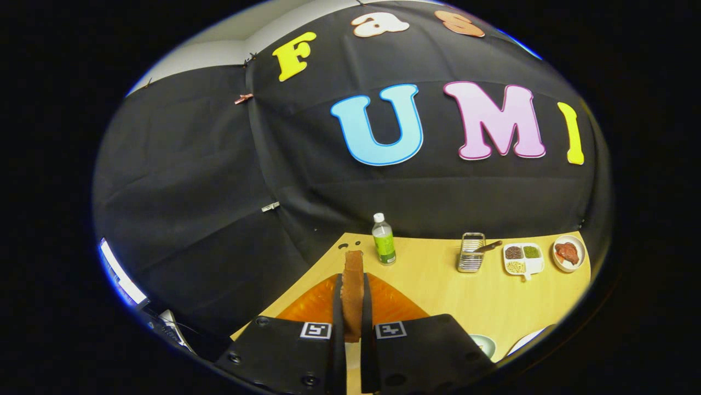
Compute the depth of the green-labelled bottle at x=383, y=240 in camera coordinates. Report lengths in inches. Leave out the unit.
21.0
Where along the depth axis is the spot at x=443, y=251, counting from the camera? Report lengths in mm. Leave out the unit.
552
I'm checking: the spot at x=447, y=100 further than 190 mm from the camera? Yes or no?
Yes.
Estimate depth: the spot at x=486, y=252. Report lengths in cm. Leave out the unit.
47.1
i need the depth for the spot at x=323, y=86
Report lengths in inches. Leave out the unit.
22.2
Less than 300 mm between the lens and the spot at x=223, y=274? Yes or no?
No.
